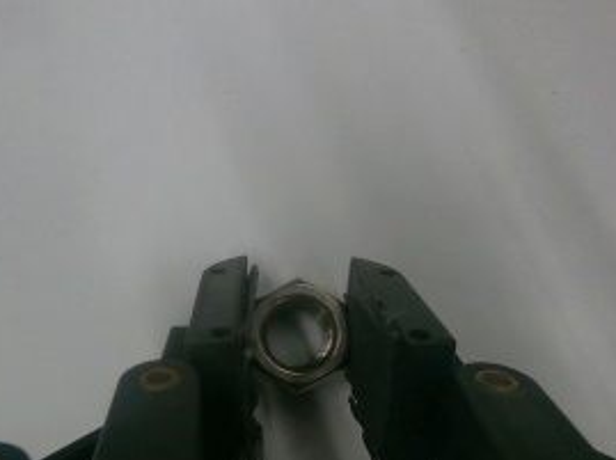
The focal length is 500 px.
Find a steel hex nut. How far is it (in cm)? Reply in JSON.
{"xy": [298, 326], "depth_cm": 9.4}
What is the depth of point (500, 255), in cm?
11.6
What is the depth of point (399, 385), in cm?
7.3
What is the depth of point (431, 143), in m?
0.12
